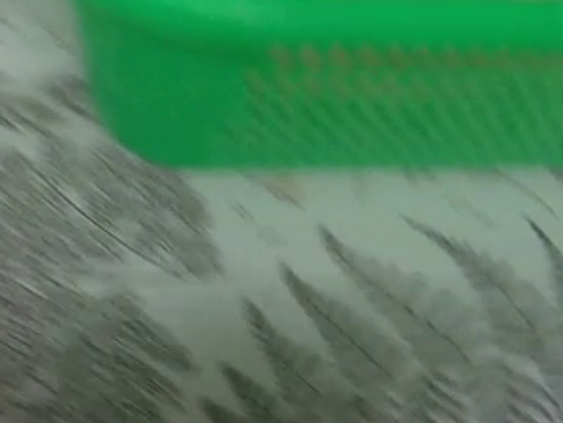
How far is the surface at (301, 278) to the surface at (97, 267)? 2.4in.
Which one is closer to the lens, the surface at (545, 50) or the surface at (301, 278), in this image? The surface at (545, 50).
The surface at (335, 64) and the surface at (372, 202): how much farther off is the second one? 2.7in.
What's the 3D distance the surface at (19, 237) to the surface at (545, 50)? 5.7in.
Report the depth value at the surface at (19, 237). 8.8in.
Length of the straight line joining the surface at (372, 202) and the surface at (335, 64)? 3.1in.
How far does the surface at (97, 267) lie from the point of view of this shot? 8.8in.
